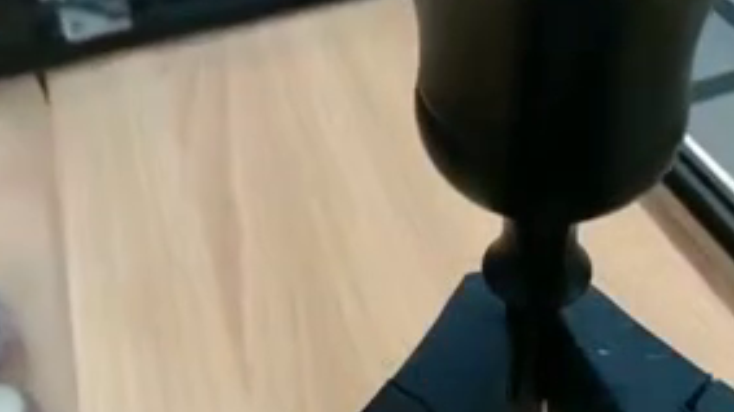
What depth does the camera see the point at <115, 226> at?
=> 316 millimeters
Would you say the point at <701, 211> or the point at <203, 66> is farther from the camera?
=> the point at <701, 211>
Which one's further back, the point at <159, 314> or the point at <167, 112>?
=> the point at <167, 112>
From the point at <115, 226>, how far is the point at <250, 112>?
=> 75 millimeters
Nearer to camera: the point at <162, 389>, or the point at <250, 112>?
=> the point at <162, 389>
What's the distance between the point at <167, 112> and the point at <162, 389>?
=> 140 millimeters
